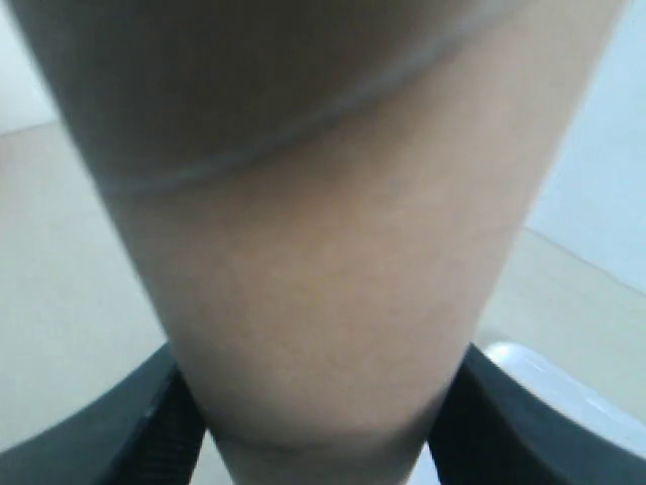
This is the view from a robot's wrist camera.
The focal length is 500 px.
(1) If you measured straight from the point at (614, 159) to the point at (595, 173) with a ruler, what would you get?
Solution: 3 cm
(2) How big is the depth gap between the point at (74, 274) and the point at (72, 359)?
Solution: 10 cm
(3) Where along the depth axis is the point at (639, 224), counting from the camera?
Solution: 54 cm
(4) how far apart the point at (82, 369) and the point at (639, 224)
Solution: 59 cm
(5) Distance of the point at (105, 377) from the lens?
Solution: 47 cm
